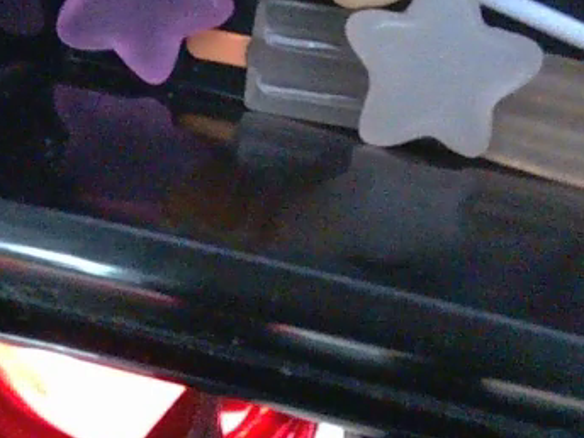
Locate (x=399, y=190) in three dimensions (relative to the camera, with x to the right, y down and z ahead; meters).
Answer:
(0.011, -0.003, 0.067)

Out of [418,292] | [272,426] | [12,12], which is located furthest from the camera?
[272,426]

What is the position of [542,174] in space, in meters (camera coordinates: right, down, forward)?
(0.030, -0.006, 0.081)

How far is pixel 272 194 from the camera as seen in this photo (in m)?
0.06

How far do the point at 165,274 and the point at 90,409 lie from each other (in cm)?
6.7

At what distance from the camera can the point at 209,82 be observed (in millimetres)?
84

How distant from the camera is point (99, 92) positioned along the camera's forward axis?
77 mm

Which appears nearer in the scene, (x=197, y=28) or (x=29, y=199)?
(x=29, y=199)

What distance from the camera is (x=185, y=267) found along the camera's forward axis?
5.0 cm

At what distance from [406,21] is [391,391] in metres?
0.04

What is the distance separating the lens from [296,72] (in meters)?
0.08

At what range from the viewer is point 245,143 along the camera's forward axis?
71 millimetres

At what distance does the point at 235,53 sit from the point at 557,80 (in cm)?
3.9

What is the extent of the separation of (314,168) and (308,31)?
0.02 metres

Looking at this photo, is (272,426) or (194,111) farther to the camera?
(272,426)

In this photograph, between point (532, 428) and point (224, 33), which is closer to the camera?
point (532, 428)

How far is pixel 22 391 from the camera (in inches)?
4.23

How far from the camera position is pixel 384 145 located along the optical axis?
7.7 cm

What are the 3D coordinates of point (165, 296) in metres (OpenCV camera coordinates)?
(-0.010, 0.006, 0.050)

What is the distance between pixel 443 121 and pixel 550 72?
1.4cm

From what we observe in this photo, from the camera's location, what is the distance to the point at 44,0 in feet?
0.26

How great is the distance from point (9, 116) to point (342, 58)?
1.50 inches

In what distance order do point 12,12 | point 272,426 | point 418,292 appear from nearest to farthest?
1. point 418,292
2. point 12,12
3. point 272,426
